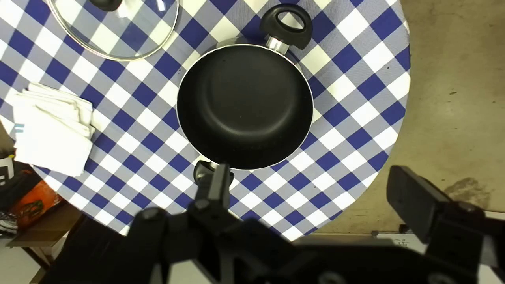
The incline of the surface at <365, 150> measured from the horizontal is 0°.
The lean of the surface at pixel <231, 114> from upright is 90°.
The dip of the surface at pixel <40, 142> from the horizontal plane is 2°.
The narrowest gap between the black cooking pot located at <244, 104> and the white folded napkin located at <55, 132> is 23cm.
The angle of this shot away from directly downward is 30°.
